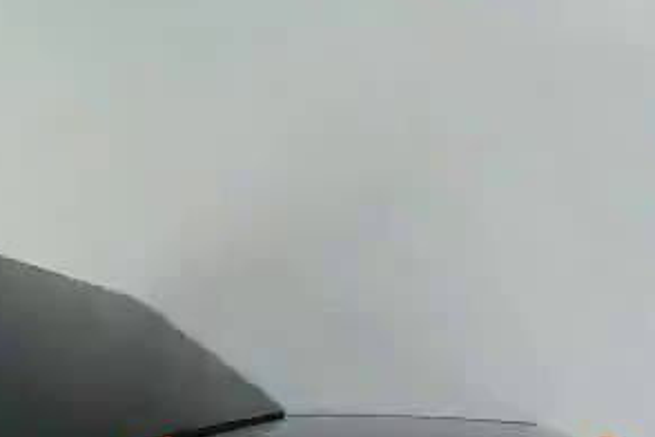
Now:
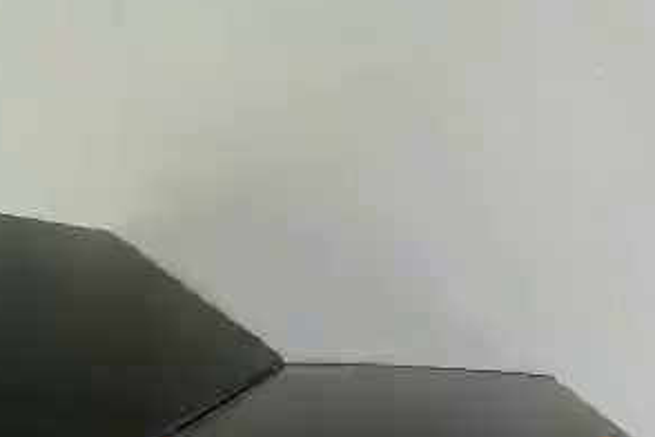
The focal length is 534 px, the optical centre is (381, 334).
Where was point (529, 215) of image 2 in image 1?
[507, 280]
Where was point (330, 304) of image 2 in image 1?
[331, 360]
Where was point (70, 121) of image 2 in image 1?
[108, 203]
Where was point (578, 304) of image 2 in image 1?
[555, 358]
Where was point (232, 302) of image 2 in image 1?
[241, 358]
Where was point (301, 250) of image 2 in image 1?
[306, 312]
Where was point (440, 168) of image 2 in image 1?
[428, 241]
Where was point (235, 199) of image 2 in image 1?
[248, 268]
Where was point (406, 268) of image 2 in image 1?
[400, 327]
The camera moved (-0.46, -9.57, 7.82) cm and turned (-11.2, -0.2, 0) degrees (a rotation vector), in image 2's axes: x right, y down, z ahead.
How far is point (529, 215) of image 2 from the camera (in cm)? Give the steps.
Match in image 1: (507, 280)
Lens distortion: small
Without the rotation = (507, 280) rotated by (11.2, 0.2, 0) degrees = (514, 171)
Parallax in y = 171 − 215 = -44 px
Pixels from centre = 171 − 334 = -163 px
Depth = (focal length × move down − pixels from centre × move ahead) / parallax = (534 × (-9.57) − (-163) × 7.82) / (-44) = (-5110.38 − (-1274.66)) / (-44) = -3835.72 / (-44) = 87.2 cm
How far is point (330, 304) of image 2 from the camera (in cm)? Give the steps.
Match in image 1: (331, 360)
Lens distortion: small
Without the rotation = (331, 360) rotated by (11.2, 0.2, 0) degrees = (332, 255)
Parallax in y = 255 − 304 = -49 px
Pixels from centre = 255 − 334 = -79 px
Depth = (focal length × move down − pixels from centre × move ahead) / parallax = (534 × (-9.57) − (-79) × 7.82) / (-49) = (-5110.38 − (-617.78)) / (-49) = -4492.6 / (-49) = 91.7 cm
